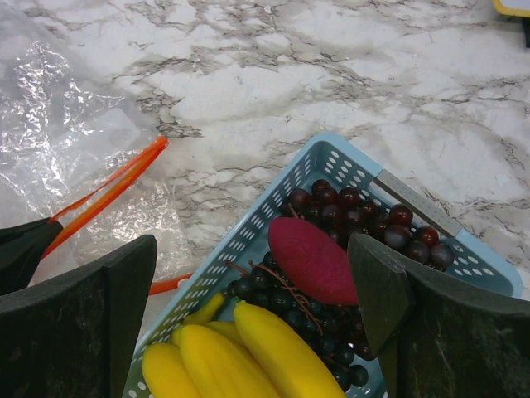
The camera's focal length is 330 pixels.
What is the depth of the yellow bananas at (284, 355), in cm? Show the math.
Actual size ≈ 3.3 cm
Edge pixels: (264, 370), (304, 342)
Size in the image = √((304 - 264)² + (370 - 342)²) = 49 px
Distance = focal length · actual size / size in the image = 330 · 3.3 / 49 = 22.2 cm
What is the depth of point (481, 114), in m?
0.36
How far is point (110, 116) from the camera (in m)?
0.40
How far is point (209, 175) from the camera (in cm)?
37.8
